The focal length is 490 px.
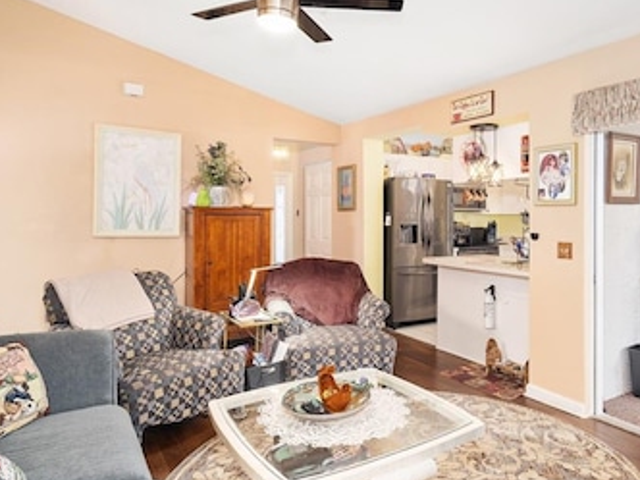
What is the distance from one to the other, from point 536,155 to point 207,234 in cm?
298

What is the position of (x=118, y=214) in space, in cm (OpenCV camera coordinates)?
(-172, -24, 465)

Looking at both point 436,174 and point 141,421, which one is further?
point 436,174

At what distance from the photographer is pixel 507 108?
347 cm

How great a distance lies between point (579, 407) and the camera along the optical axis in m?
2.94

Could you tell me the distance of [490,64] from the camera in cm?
333

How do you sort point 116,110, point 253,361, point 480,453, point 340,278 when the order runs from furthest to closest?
point 116,110, point 340,278, point 253,361, point 480,453

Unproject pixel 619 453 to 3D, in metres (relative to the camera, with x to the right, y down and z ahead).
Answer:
(1.61, 1.14, 2.42)

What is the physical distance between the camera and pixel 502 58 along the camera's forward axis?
321 cm

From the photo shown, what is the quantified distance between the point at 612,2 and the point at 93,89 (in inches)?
161

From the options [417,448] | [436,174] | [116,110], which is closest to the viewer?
[417,448]

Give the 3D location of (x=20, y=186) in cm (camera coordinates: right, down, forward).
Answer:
(-234, -45, 432)

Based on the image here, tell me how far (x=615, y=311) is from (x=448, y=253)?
2.69 meters

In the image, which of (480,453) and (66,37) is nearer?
(480,453)

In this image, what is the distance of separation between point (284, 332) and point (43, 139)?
2651 millimetres

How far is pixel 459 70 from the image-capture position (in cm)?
356

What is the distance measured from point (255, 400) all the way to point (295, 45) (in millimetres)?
2756

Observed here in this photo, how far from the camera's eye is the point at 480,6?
2.64 metres

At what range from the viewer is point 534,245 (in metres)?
3.26

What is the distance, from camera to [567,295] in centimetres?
303

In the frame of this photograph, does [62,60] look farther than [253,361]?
Yes

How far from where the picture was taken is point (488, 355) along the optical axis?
12.3 ft

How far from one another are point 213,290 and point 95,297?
5.40 feet
